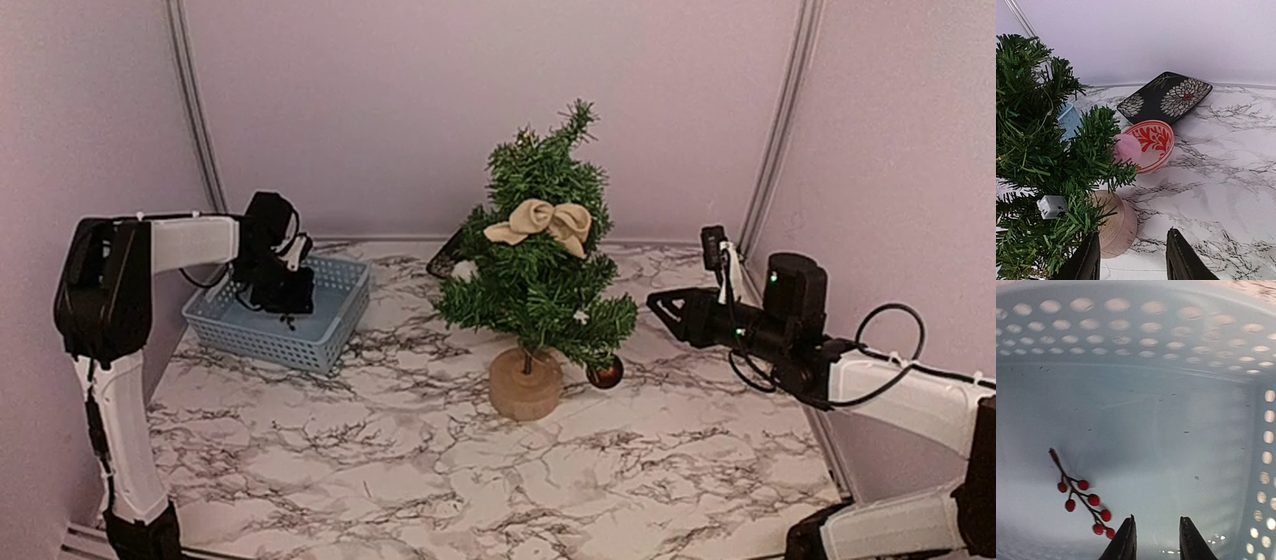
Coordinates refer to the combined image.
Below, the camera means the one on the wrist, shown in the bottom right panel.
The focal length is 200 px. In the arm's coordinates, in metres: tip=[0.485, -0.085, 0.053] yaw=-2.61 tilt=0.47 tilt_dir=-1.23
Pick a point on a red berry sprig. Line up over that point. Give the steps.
Red berry sprig: at (1082, 496)
Spot straight below the gripper: (1152, 499)
Offset right in the picture: about -0.051 m
Offset up in the picture: about 0.003 m
Picture right, in the arm's axes = (cos(yaw), sin(yaw)) = (cos(-2.61), sin(-2.61)) = (-0.862, -0.507)
Picture up, in the arm's axes = (-sin(yaw), cos(yaw)) = (0.507, -0.862)
Move = offset right * picture right + offset up * picture up = -0.051 * (-0.862, -0.507) + 0.003 * (0.507, -0.862) = (0.045, 0.023) m
Target = tip + move = (0.485, -0.085) + (0.045, 0.023) = (0.530, -0.062) m
Length of the move = sqrt(0.045^2 + 0.023^2) = 0.051 m
Lined up before moving (within 0.02 m)? 0.051 >= 0.02, so no
